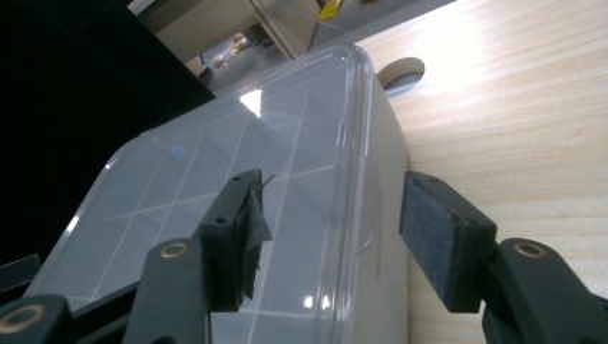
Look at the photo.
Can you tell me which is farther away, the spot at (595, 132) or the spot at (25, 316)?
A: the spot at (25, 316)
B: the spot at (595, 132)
B
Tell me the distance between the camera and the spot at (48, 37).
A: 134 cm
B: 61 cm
A
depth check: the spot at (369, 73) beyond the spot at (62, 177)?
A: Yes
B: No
B
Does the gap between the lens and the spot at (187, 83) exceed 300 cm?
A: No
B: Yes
A
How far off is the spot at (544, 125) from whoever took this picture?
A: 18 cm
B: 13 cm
A
